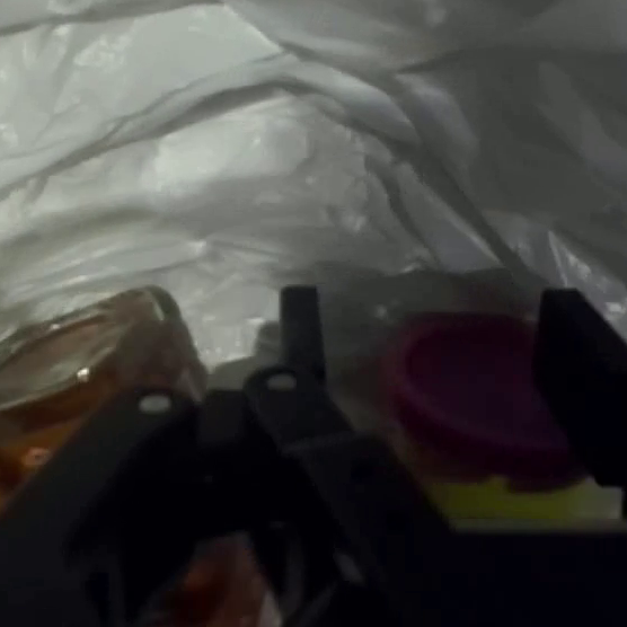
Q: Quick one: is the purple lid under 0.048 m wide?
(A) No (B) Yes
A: B
